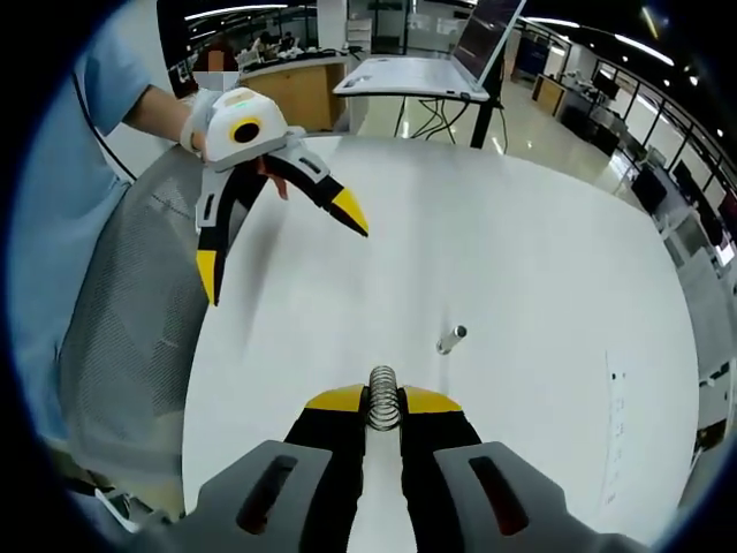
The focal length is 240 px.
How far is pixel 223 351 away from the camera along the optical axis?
9.29 inches

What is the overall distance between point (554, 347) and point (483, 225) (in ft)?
0.66

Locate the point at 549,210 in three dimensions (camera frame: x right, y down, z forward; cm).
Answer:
(32.5, -13.4, 36.7)

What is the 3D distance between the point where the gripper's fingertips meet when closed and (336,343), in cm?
13.1

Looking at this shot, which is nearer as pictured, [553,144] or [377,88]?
[377,88]

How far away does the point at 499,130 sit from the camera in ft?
6.96

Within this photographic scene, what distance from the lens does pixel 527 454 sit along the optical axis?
0.593 ft

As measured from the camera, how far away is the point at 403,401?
0.317 feet

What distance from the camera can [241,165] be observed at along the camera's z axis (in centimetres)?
18.9

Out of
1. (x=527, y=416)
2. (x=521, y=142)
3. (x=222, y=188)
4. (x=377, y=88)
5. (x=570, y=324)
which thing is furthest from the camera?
(x=521, y=142)

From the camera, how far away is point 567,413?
19.9cm

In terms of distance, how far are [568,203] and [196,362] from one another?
0.70m

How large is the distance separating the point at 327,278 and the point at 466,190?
0.892 feet

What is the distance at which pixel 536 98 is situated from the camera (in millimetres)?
2924

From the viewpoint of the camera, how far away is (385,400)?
0.11 meters

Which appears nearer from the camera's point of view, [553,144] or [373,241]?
[373,241]

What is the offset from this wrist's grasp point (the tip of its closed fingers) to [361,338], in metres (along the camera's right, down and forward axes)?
(-0.023, -0.002, 0.126)

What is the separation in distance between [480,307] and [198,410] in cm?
35.9

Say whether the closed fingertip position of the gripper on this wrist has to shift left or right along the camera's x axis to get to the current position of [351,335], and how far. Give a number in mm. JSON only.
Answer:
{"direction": "left", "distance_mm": 32}

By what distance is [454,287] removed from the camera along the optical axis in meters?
0.28

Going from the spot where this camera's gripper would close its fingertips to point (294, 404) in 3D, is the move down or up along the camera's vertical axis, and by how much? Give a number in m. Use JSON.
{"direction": "down", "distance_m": 0.063}

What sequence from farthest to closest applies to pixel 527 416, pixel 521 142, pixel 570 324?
pixel 521 142
pixel 570 324
pixel 527 416

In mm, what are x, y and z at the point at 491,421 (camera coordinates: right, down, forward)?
(117, 146, 206)

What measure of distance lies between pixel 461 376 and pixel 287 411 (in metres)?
0.18

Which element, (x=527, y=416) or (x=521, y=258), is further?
(x=521, y=258)

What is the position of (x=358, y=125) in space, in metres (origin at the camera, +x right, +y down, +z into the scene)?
(-0.187, -1.463, 1.955)

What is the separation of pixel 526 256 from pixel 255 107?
371 mm
